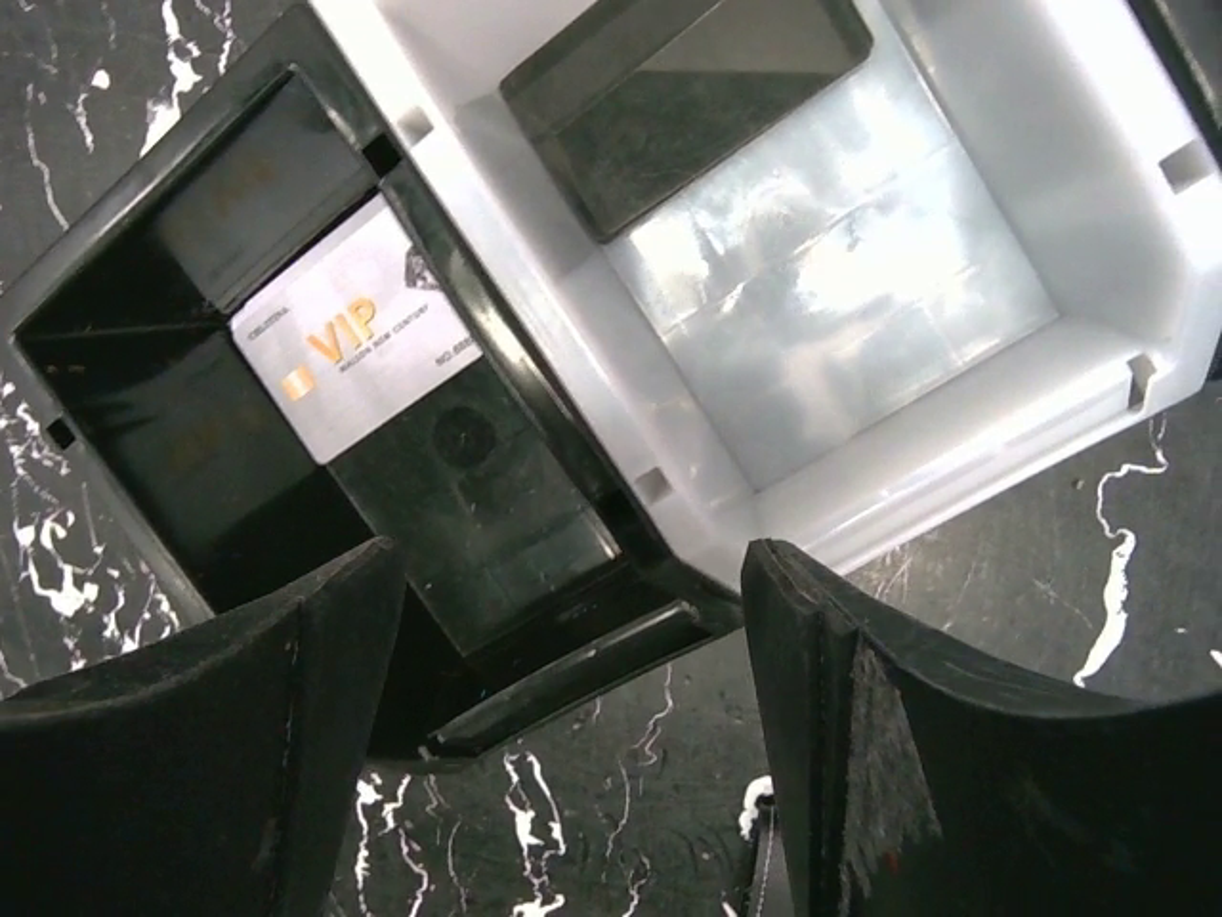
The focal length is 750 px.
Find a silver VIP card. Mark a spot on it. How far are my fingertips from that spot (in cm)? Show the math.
Where the fingertips would meet: at (571, 550), depth ≈ 14.9 cm
Silver VIP card: at (356, 337), depth ≈ 24.3 cm
Forward = object depth - fingertip depth = 24.3 - 14.9 = 9.4 cm
Right of the fingertips ≈ -7.5 cm
Down from the fingertips ≈ -5.8 cm
Total distance = √(forward² + right² + down²) = √(9.4² + (-7.5)² + (-5.8)²) = 13.4 cm
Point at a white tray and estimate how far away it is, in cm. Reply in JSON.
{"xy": [991, 411], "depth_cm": 18.5}
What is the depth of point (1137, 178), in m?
0.135
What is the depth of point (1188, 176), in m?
0.131
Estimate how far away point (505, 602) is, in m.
0.260
